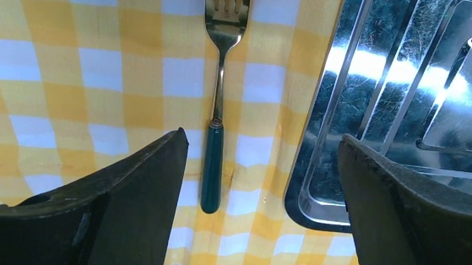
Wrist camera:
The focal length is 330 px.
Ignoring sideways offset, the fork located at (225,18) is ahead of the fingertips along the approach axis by 0.066 m.
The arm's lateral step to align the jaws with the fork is 0.019 m left.
